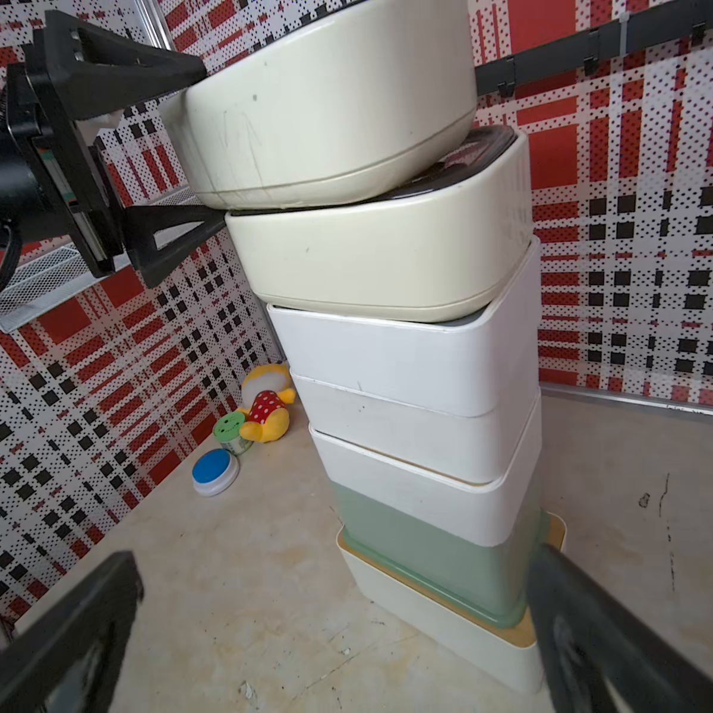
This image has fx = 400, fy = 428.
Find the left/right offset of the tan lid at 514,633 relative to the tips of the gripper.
Right: 159 mm
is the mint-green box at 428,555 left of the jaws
Nope
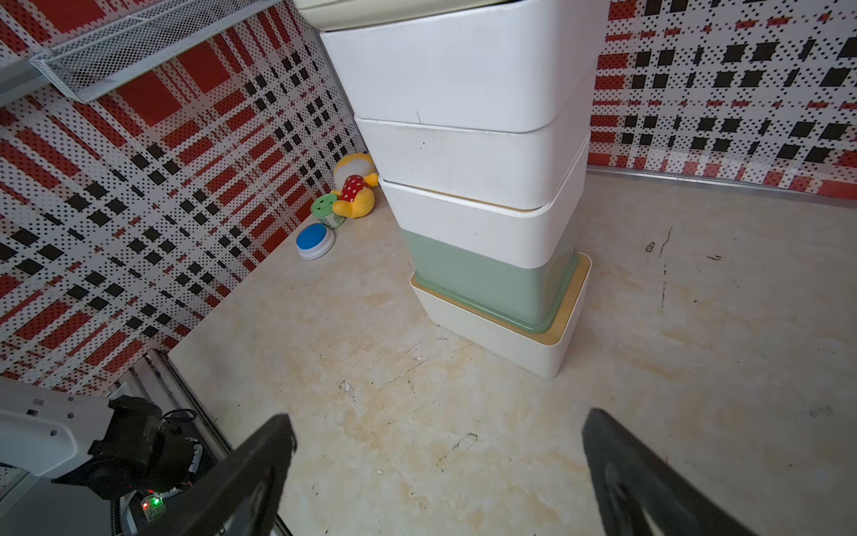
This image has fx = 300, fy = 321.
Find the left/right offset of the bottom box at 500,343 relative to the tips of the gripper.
Right: 86 mm
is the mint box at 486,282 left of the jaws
Nope
